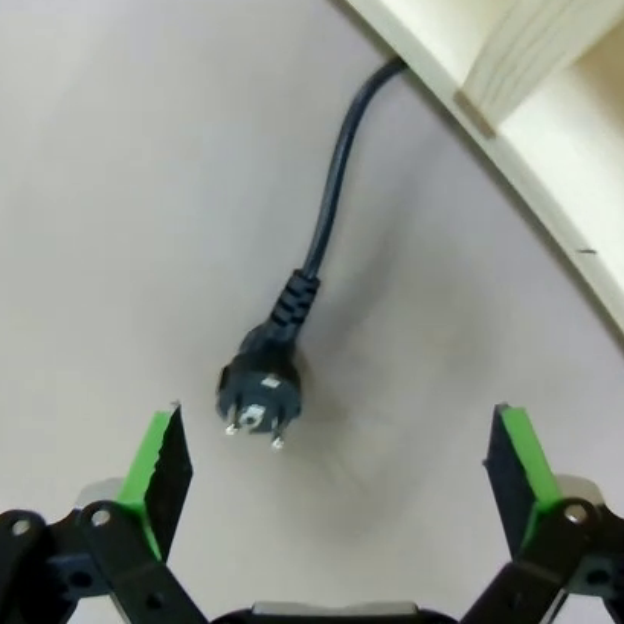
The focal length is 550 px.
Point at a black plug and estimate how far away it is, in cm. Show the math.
Location: (258, 391)
Opposite edges: (251, 432), (290, 276)
Apparent span = sqrt((290 - 251)**2 + (432 - 276)**2) = 161 px
Real span ~ 6.6 cm
Depth = focal length * real span / apparent span = 550 * 6.6 / 161 = 22.5 cm
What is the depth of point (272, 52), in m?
0.25
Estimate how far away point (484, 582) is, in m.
0.24
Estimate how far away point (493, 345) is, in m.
0.24
